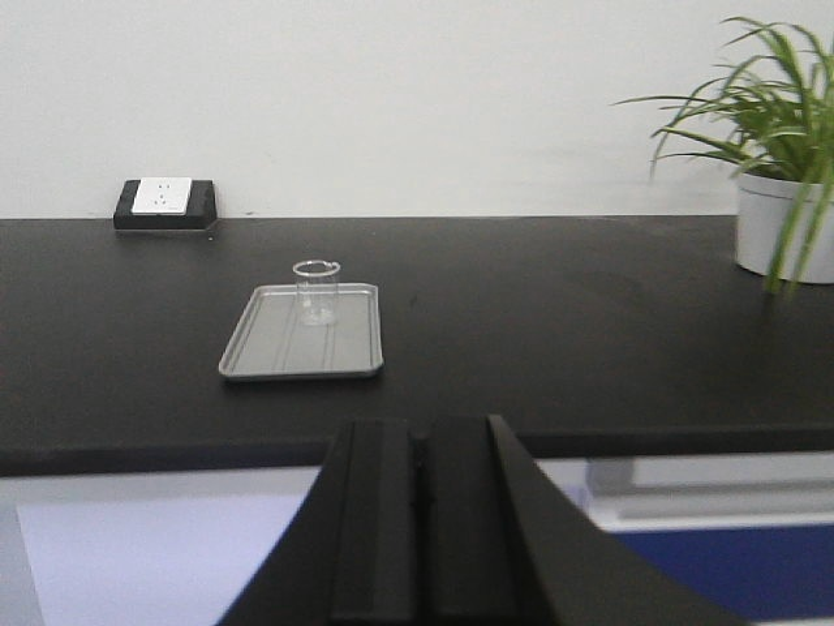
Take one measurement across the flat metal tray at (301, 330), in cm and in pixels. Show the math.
Real size ≈ 14.7 cm
Edge pixels: (232, 333), (379, 328)
Apparent size = √((379 − 232)² + (333 − 328)²) = 147 px
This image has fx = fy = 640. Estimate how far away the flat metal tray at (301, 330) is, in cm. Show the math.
Depth = focal length × real size ÷ apparent size = 640 × 14.7 ÷ 147 = 64.0 cm
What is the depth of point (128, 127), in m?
1.108
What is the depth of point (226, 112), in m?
1.112
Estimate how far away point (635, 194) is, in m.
1.215
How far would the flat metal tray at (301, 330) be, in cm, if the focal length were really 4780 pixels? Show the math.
Depth = focal length × real size ÷ apparent size = 4780 × 14.7 ÷ 147 = 478.0 cm
